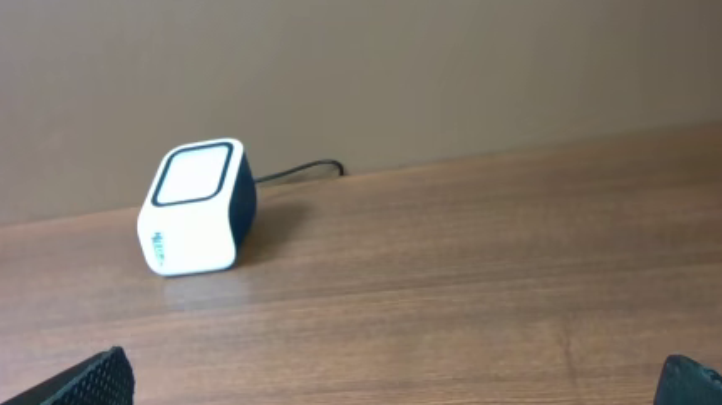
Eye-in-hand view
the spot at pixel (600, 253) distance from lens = 41 cm
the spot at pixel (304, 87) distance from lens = 61 cm
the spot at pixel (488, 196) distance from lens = 53 cm
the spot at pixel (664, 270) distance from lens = 38 cm
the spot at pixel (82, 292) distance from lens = 54 cm
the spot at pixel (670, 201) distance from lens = 45 cm
